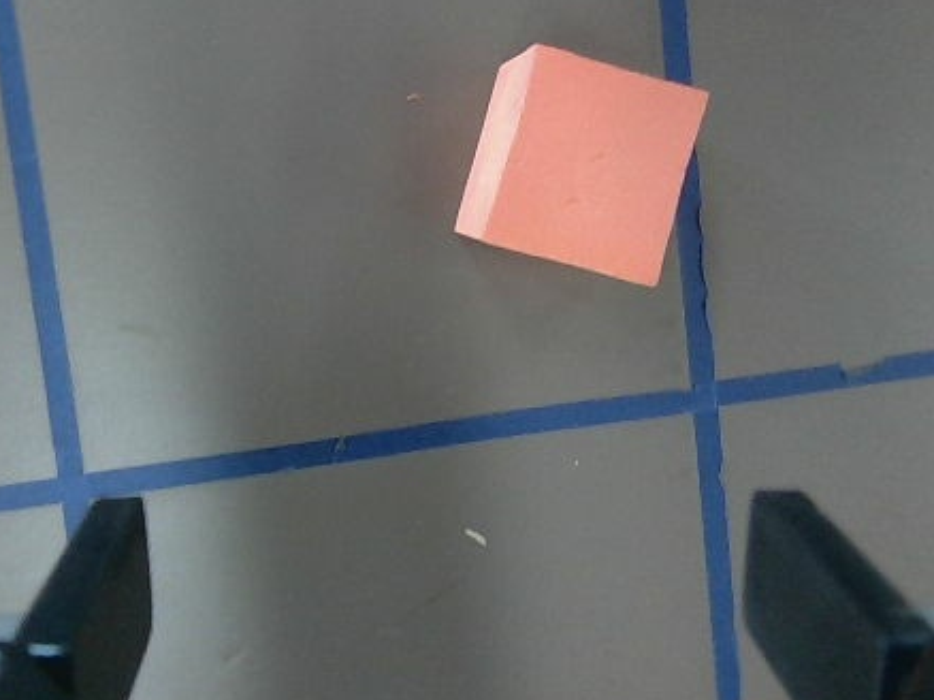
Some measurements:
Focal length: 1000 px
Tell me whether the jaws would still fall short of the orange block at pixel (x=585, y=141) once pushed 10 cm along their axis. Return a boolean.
true
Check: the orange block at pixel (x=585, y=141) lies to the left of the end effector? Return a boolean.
false
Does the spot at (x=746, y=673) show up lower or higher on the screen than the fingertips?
lower
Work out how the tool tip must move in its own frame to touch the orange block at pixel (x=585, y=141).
right by 5.1 cm, up by 4.8 cm and forward by 16.7 cm
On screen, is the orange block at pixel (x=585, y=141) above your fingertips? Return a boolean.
true
